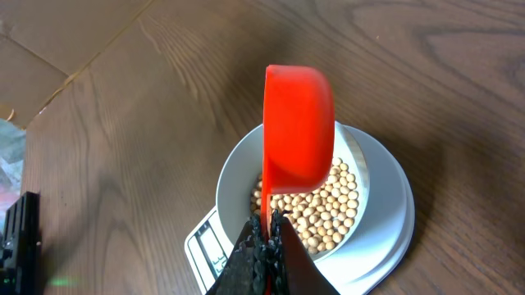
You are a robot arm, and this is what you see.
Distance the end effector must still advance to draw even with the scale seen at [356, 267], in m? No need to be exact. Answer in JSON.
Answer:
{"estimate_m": 0.07}
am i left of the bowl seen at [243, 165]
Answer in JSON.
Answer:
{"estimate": false}
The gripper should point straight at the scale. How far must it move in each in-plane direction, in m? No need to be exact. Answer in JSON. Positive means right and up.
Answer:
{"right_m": 0.07, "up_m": -0.09}
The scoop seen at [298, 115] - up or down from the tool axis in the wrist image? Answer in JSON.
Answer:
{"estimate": "up"}
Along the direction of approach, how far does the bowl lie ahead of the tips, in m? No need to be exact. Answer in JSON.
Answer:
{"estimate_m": 0.14}
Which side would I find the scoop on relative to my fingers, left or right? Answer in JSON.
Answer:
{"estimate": "right"}
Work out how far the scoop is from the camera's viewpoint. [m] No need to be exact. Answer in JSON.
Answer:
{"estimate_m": 0.10}
